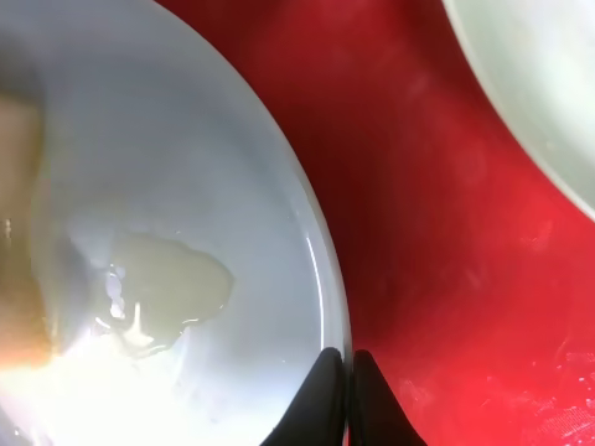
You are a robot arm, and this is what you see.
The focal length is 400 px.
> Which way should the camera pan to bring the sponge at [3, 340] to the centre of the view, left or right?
Left
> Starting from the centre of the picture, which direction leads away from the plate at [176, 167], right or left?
Right
